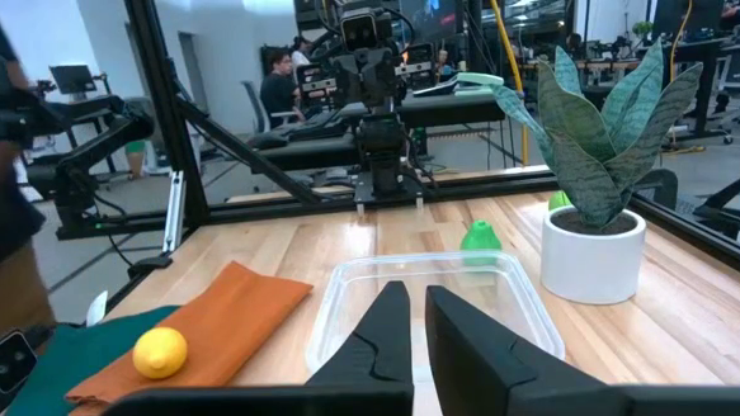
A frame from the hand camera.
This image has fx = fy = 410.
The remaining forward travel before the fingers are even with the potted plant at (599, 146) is 0.266 m.
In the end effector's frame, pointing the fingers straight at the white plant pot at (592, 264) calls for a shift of 0.202 m to the right and 0.111 m down.
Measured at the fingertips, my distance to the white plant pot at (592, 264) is 0.350 m.
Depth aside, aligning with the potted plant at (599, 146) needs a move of 0.188 m to the right and 0.001 m up.
